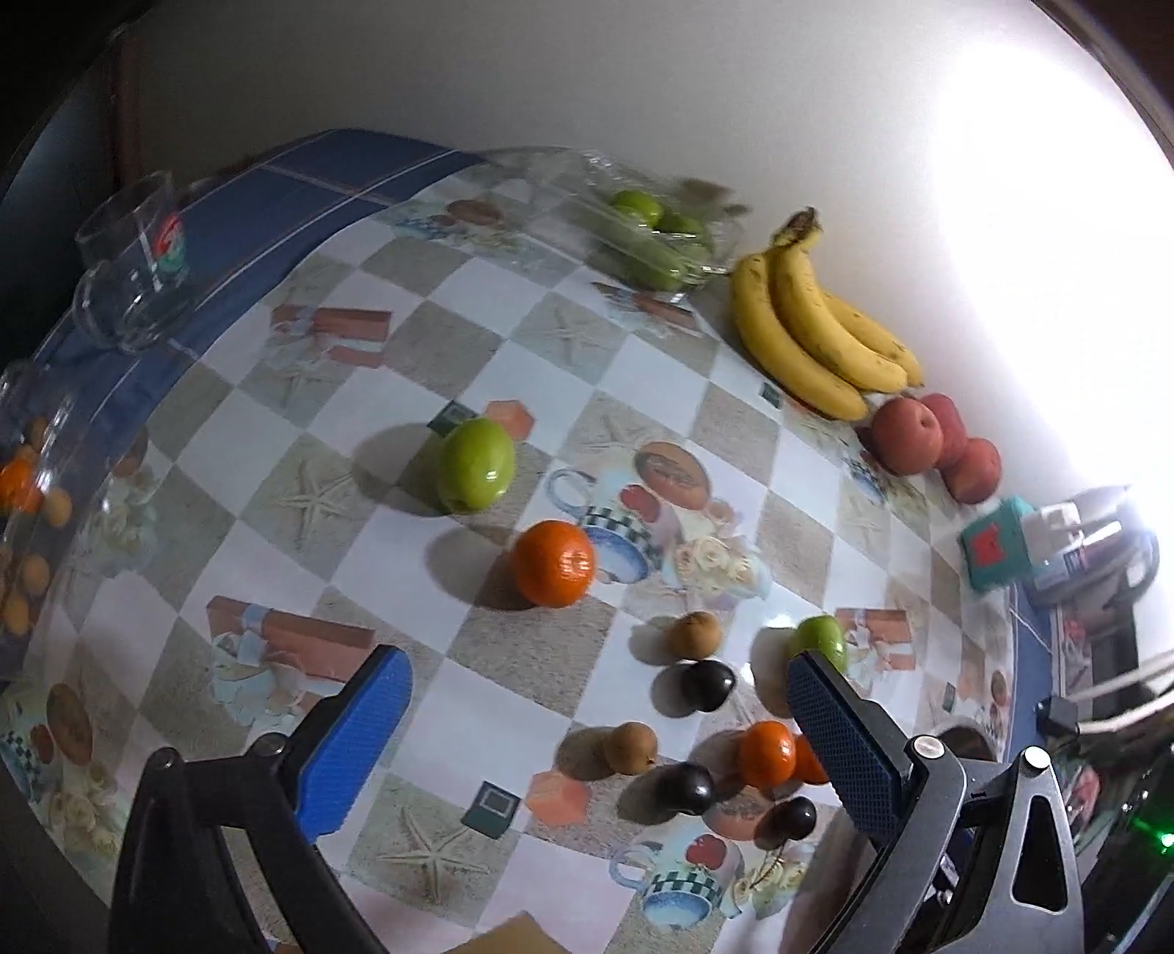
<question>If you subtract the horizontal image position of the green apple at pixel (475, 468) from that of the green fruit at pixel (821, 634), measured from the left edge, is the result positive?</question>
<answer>yes</answer>
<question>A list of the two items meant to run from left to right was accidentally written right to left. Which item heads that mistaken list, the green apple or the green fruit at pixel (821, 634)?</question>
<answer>the green fruit</answer>
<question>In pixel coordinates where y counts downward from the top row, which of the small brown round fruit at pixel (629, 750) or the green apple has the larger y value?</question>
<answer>the small brown round fruit</answer>
